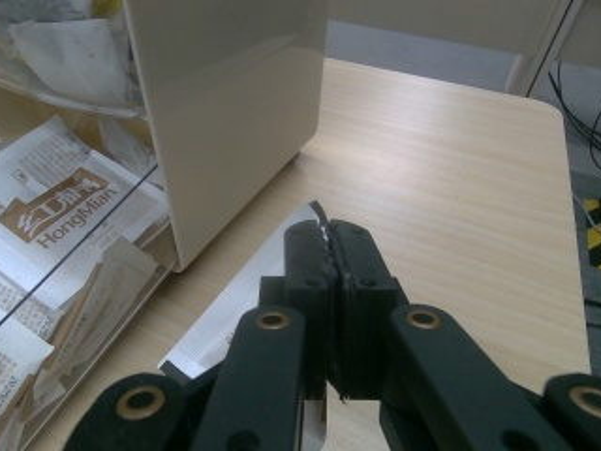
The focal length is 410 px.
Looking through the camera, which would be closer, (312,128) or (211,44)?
(211,44)

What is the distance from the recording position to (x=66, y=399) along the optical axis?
17.3 cm

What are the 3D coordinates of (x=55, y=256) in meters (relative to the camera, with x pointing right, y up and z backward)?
(-0.097, -0.012, -0.158)

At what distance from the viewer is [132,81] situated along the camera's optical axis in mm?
134

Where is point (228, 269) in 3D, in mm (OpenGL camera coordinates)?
(-41, -25, -230)

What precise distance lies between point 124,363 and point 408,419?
15.7cm

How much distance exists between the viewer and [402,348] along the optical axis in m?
0.07

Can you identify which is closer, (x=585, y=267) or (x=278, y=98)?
(x=278, y=98)

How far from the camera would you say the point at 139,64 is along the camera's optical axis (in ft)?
0.43

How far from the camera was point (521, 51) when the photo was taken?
1300mm

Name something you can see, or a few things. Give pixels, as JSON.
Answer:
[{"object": "white sachet", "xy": [250, 286]}]

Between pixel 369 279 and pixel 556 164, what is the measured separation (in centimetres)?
31.2

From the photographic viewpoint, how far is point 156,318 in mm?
205

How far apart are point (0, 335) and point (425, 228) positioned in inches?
8.95

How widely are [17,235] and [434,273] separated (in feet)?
0.68

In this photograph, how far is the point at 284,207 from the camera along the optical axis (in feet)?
0.89

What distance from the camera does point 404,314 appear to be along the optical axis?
0.238 feet

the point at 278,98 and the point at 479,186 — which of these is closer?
the point at 278,98
